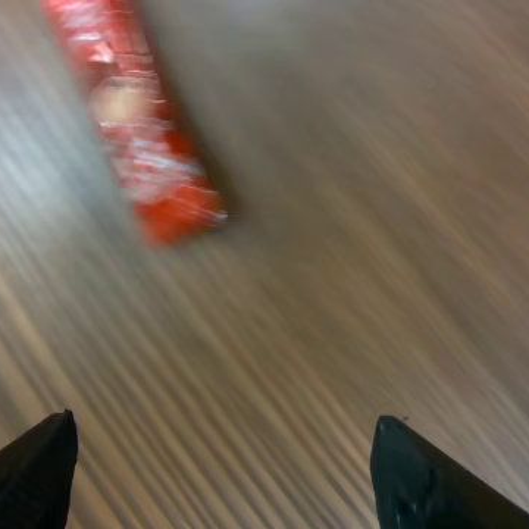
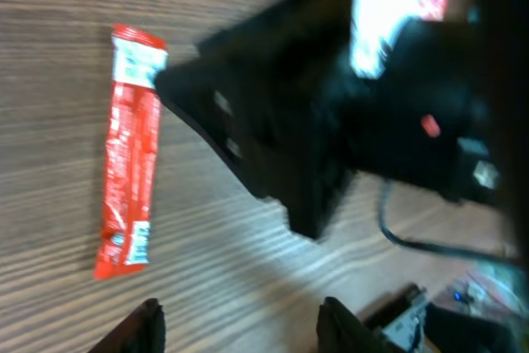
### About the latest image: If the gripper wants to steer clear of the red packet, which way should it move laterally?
right

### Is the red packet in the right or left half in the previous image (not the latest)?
left

